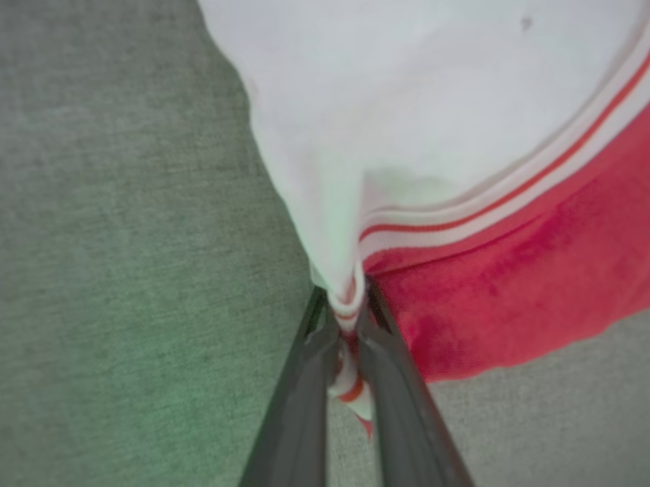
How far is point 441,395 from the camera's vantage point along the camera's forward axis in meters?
0.105

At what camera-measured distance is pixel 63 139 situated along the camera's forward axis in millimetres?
75

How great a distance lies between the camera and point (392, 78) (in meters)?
0.074

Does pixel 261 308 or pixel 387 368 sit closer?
pixel 387 368

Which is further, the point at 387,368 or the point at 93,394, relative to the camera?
the point at 93,394

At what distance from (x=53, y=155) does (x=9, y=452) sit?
82mm

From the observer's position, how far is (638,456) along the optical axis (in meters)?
0.128

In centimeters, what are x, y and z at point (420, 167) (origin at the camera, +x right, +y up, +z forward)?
(2.4, 1.9, 8.0)

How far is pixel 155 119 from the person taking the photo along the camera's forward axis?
0.250ft

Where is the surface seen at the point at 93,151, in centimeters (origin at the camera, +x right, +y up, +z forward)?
(-5.2, 2.1, 7.6)

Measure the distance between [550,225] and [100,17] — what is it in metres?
0.123

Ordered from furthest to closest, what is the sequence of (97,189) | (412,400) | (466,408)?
(466,408) → (97,189) → (412,400)

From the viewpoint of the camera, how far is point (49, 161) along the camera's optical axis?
76 millimetres

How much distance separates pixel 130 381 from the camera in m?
0.090

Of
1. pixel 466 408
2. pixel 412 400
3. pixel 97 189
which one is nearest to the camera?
pixel 412 400

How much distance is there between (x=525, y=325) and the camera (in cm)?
9.5

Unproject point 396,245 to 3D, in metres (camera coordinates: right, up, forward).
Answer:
(0.019, 0.000, 0.086)

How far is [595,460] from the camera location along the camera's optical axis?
0.124 m

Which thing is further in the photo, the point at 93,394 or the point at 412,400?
the point at 93,394

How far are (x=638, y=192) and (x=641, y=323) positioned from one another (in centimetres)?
5.3

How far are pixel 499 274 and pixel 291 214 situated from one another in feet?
0.200

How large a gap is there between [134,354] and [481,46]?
4.51 inches

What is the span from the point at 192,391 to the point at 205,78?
0.080 m
